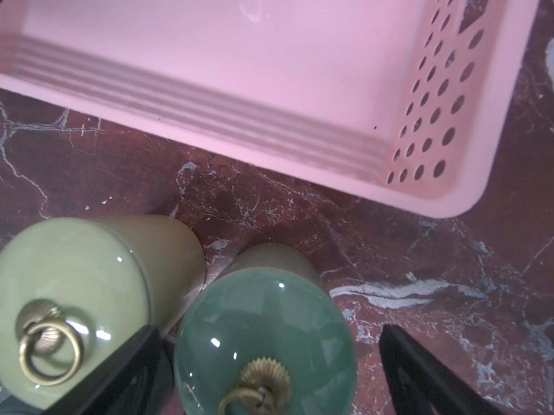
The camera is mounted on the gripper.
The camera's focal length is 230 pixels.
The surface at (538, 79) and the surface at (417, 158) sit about 14 centimeters from each other.
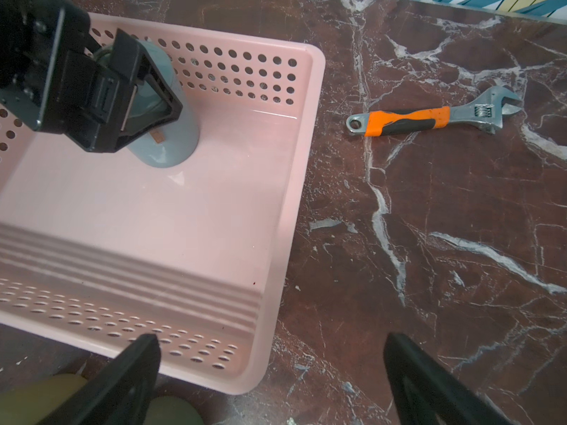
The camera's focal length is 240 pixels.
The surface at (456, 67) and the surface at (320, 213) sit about 26 centimeters from each other.
